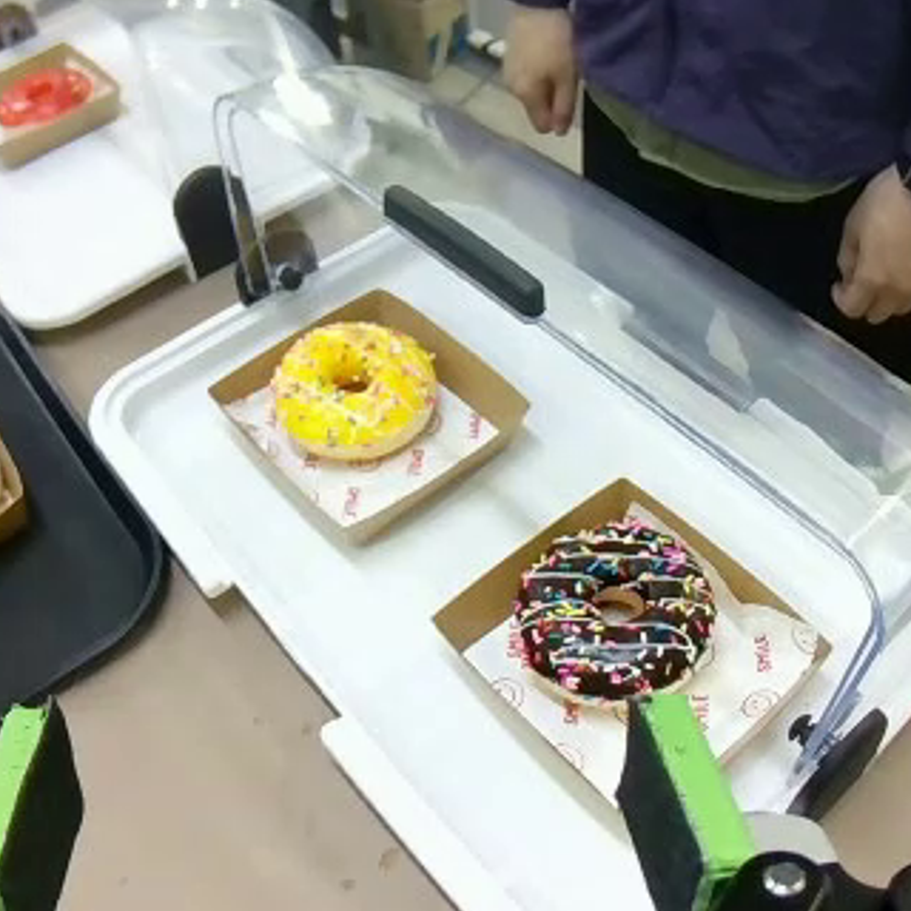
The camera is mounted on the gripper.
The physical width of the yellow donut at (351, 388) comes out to 9.1 cm.
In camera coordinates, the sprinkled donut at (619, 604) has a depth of 45.8 cm.
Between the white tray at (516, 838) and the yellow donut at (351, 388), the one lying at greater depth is the yellow donut.
